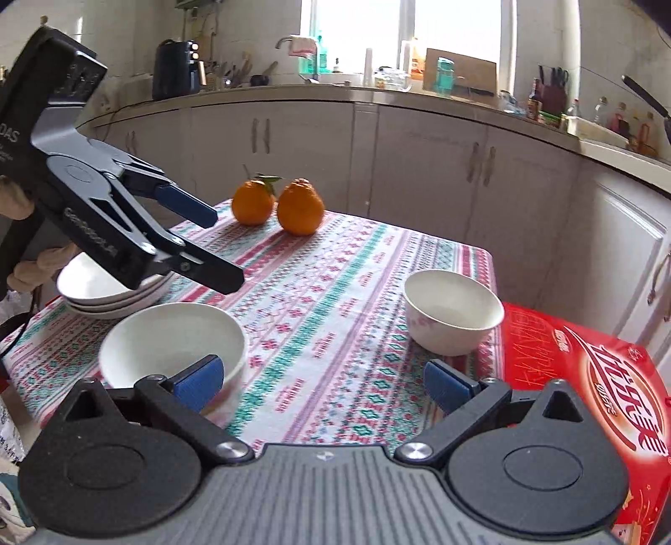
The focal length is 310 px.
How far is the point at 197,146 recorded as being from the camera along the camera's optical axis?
4.047ft

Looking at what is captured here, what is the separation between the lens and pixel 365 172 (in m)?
1.08

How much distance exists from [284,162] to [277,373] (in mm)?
1060

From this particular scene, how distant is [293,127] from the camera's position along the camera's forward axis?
3.511ft

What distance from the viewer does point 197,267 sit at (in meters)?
0.15

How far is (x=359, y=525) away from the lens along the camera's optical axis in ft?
0.12

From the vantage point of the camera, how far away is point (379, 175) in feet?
3.51

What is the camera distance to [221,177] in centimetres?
128.2

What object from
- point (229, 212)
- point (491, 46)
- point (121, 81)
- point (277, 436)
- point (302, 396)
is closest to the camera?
point (277, 436)

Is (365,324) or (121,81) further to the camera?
(121,81)

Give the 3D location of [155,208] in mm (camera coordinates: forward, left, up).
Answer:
(1506, 936, 442)

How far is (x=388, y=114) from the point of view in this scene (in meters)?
0.94

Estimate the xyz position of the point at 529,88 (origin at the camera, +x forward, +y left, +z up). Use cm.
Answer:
(101.6, -97.1, 95.2)

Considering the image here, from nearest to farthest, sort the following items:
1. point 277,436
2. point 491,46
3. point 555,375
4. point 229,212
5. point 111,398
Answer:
point 111,398, point 277,436, point 555,375, point 229,212, point 491,46

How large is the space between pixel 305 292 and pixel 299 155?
0.91 metres

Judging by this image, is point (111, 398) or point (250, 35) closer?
point (111, 398)

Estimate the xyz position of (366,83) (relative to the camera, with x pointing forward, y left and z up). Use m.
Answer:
(1.242, -0.194, 0.969)

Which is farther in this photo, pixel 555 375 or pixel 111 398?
pixel 555 375

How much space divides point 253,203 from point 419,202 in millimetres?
738

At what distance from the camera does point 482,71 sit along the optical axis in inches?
41.40

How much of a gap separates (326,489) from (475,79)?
157.6cm

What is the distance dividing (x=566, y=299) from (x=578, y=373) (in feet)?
2.39

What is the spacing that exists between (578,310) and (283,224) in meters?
0.88
